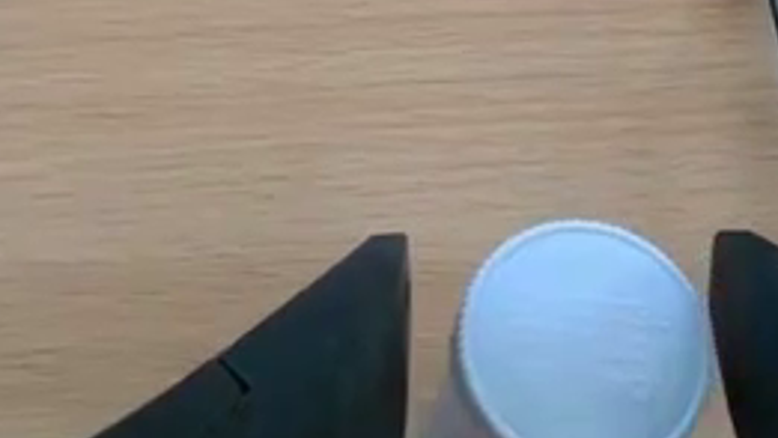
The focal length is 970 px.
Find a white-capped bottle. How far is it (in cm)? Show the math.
Pixel: (582, 350)
Opposite edges: (453, 340), (699, 413)
Size in the image = sqrt((699 - 453)^2 + (413 - 340)^2) = 257 px
Real size ≈ 2.4 cm
Depth = focal length * real size / size in the image = 970 * 2.4 / 257 = 9.1 cm
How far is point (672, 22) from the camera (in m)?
0.19
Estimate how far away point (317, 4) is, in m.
0.18
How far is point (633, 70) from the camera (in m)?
0.19
